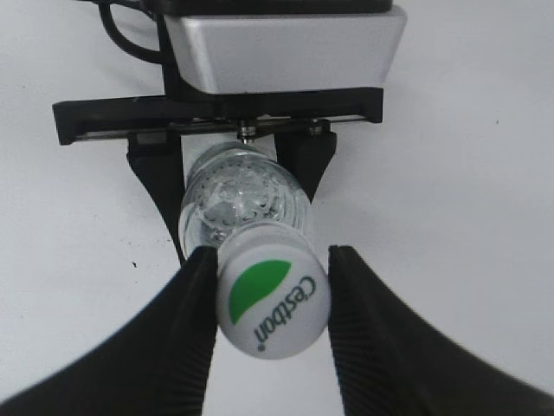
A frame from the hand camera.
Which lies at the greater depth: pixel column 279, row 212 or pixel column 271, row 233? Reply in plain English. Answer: Pixel column 279, row 212 lies farther out.
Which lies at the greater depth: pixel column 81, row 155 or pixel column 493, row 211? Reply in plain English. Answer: Pixel column 493, row 211 lies farther out.
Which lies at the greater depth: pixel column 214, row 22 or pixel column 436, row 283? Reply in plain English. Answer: Pixel column 436, row 283 lies farther out.
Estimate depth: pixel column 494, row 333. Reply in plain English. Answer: Roughly 329 mm from the viewpoint.
